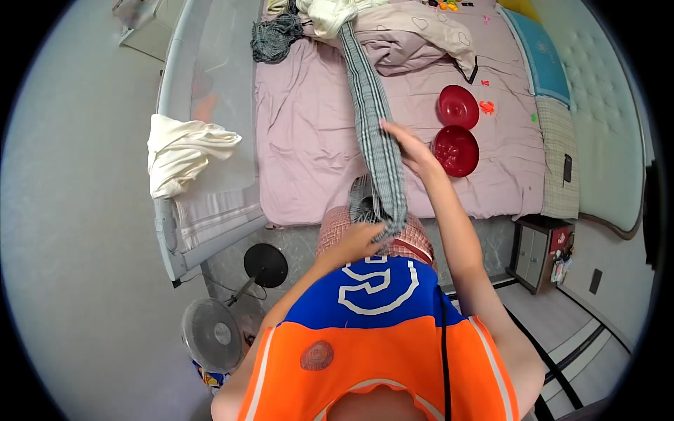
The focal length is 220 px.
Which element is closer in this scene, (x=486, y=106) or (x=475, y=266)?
(x=475, y=266)

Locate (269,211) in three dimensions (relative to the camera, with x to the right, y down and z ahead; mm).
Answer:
(-270, -13, 941)

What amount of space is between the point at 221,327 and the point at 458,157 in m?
1.241

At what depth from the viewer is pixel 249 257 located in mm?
1587

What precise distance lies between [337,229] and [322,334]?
0.408 metres

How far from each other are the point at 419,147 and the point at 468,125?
2.196 feet

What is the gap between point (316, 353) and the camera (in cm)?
20.5

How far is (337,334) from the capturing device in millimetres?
229

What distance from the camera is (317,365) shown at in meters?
0.190

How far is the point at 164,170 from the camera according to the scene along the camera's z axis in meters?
0.370

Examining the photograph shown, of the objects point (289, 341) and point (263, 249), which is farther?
point (263, 249)

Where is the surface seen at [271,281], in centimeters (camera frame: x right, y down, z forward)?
(-43.7, 50.0, 151.4)

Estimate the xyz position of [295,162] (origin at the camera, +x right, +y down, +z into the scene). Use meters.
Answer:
(-0.147, -0.223, 0.898)

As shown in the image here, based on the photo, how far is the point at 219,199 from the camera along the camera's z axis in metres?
0.631

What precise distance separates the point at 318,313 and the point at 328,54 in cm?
103.8

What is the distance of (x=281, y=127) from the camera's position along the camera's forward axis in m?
0.882

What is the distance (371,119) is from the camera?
0.426 m

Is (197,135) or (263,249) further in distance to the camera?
(263,249)

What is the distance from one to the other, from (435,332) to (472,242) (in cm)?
22.5

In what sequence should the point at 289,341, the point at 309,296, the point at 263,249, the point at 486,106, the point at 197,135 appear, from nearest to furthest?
the point at 289,341 < the point at 309,296 < the point at 197,135 < the point at 486,106 < the point at 263,249

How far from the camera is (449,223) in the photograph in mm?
370

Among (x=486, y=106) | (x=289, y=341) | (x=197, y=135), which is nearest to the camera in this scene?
(x=289, y=341)

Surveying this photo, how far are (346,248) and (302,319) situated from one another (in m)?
0.160
